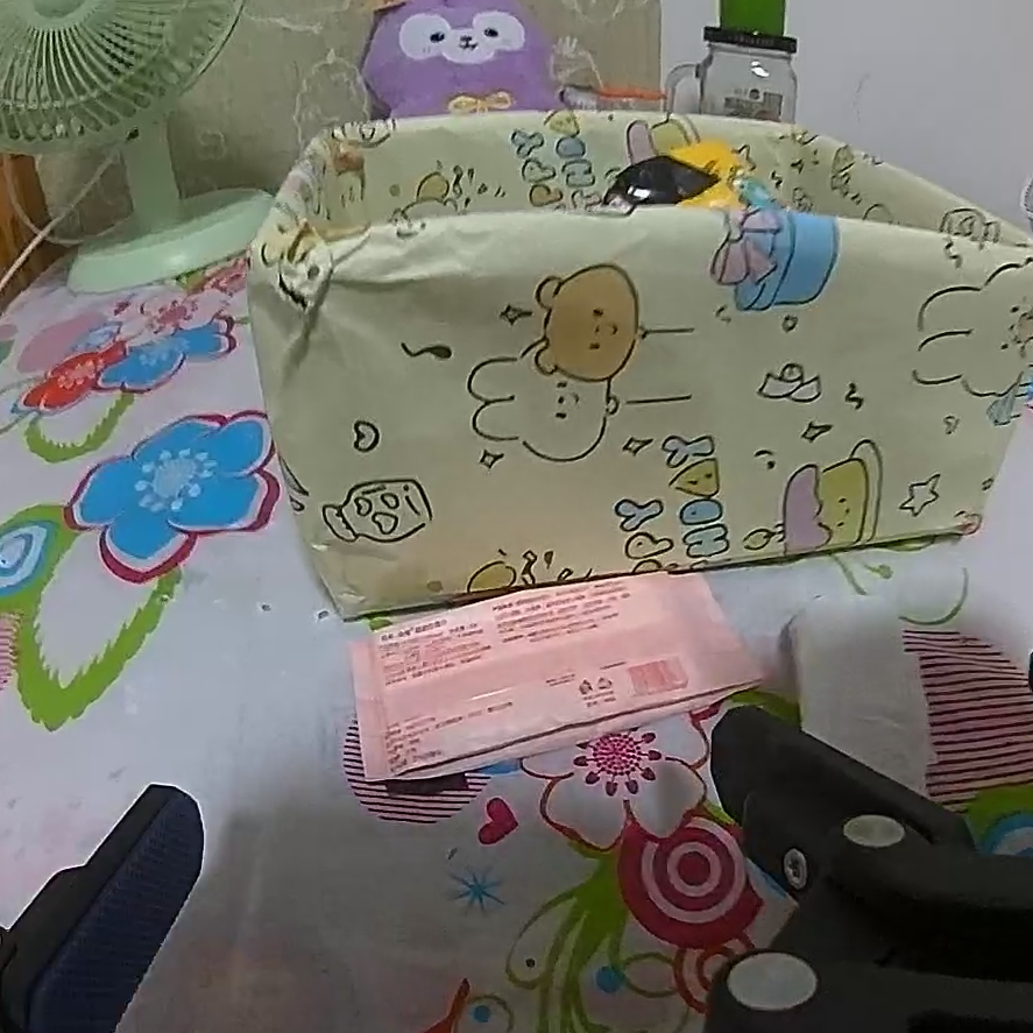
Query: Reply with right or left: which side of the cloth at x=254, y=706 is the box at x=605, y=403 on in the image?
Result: right
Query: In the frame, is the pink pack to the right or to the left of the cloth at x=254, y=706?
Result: right
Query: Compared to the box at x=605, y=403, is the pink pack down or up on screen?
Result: down
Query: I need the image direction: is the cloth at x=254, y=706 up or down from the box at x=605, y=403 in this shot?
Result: down
